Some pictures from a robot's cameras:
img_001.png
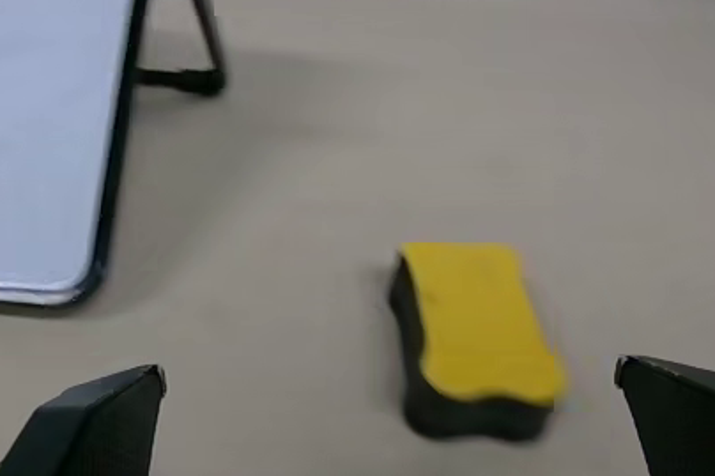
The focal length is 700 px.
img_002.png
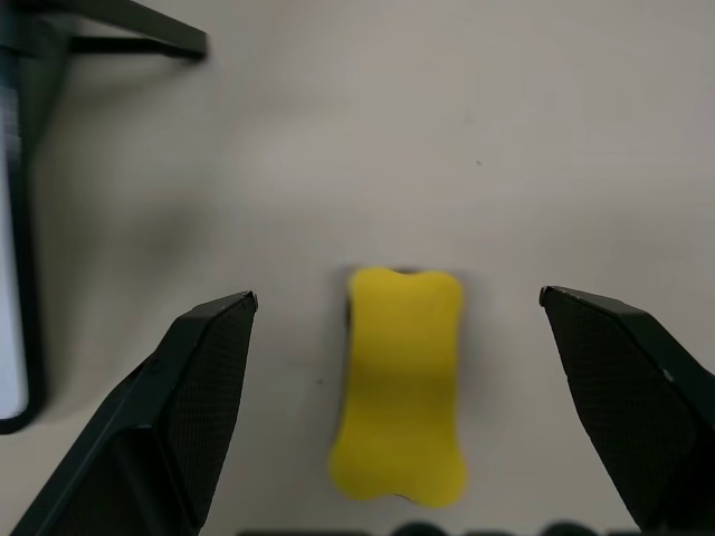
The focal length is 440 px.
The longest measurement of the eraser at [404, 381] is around 0.07 meters.
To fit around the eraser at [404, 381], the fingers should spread 0.03 meters.
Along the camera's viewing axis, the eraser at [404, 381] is 0.14 meters out.
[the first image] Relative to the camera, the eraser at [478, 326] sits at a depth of 0.19 meters.
